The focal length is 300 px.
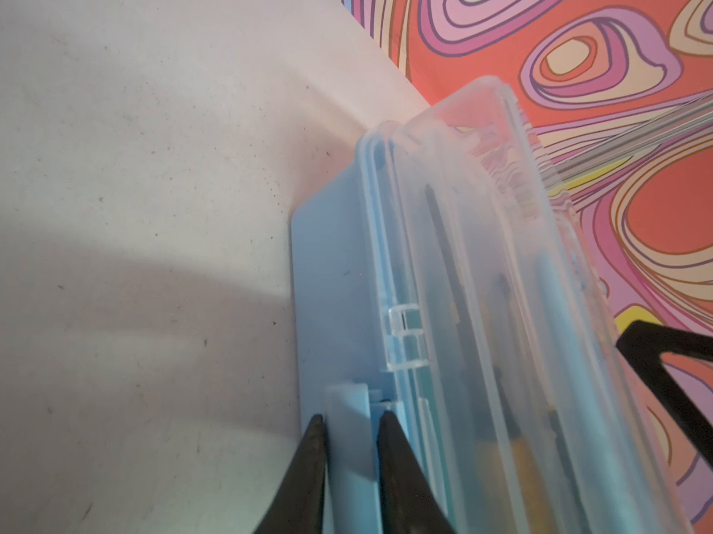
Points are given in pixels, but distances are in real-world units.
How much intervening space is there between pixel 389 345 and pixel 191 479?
90mm

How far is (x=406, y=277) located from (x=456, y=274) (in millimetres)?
19

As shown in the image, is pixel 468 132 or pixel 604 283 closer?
pixel 468 132

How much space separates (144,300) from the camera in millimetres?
118

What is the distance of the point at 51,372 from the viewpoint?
0.094m

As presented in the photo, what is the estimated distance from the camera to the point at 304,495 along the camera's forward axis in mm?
63

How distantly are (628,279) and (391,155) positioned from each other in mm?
670

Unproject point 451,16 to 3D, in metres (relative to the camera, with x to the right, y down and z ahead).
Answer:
(0.127, -0.316, 0.400)

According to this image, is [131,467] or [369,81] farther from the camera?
[369,81]

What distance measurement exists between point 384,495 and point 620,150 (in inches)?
31.80

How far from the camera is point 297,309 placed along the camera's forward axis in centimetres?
16.5

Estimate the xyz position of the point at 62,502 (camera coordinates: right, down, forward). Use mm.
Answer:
(-89, 66, 89)

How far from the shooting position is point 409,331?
11.1 centimetres

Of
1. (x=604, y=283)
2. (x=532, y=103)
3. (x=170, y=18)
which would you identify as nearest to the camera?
(x=170, y=18)

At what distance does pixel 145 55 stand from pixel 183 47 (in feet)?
0.083

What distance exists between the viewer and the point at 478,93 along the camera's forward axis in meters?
0.114

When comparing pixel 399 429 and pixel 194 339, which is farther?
pixel 194 339

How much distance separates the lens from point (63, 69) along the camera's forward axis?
0.389 ft

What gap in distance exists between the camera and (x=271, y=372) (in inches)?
5.90

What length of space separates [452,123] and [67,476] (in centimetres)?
17.4

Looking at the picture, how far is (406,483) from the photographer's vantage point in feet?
0.218

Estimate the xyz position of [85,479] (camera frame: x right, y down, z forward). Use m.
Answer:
(-0.086, 0.063, 0.094)

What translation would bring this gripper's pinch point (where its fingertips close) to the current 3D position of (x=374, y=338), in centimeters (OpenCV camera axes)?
(1.0, -2.4, 2.1)

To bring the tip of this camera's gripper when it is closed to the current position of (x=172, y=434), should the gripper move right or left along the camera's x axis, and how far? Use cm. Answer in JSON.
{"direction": "left", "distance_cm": 6.8}

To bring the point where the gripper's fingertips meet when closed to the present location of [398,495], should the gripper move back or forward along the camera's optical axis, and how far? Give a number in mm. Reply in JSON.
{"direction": "back", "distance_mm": 31}

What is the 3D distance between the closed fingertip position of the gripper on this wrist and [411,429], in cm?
2.3

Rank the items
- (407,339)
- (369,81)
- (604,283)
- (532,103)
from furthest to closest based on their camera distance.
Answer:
(604,283), (532,103), (369,81), (407,339)
